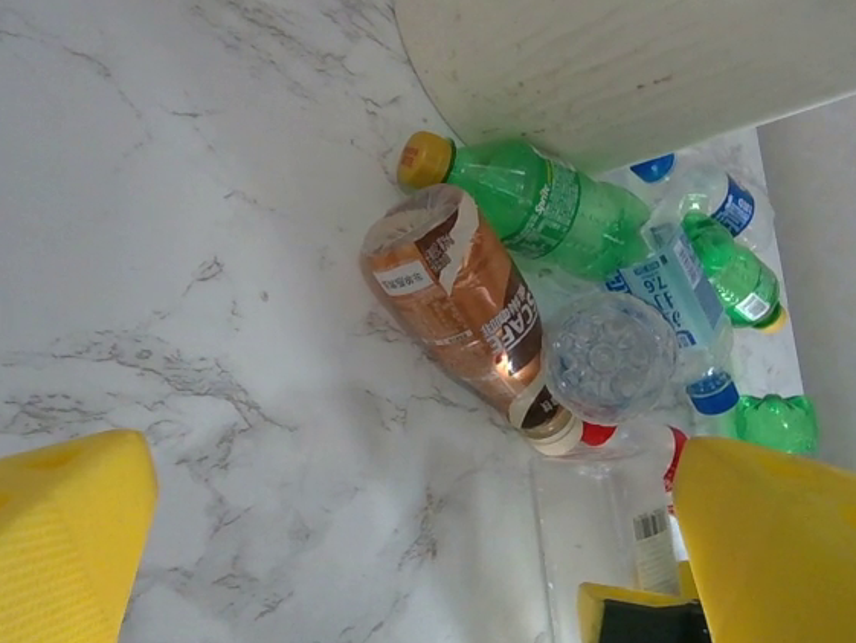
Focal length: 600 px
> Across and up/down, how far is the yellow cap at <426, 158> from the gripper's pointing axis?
0.2 in right / 1.0 in down
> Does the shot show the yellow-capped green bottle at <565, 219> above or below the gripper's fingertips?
above
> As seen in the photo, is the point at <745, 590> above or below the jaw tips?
below
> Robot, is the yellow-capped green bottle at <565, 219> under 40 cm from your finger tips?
yes
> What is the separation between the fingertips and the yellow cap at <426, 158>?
9.2 in
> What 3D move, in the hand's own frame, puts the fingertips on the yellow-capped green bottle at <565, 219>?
3.2 in right / 2.4 in down / 9.3 in forward
